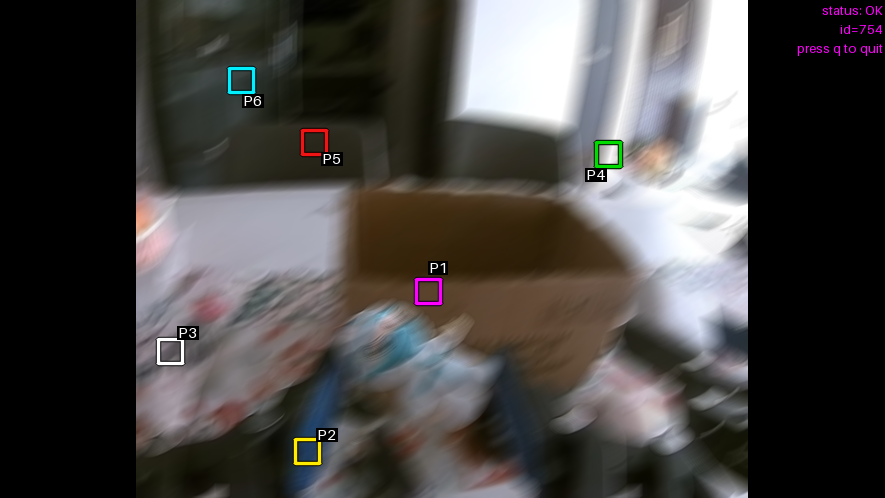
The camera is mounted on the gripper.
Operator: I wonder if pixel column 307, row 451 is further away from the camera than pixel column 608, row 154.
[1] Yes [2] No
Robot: 2
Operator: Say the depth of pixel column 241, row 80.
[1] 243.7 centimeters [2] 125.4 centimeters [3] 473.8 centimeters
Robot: 2
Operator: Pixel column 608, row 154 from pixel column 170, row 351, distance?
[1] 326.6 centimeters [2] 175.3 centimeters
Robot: 1
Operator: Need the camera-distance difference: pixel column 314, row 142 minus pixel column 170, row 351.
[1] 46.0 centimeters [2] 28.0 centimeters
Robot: 1
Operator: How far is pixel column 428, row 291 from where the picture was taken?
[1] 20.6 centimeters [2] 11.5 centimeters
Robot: 1
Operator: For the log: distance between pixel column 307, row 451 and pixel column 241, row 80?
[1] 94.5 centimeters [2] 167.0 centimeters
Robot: 2
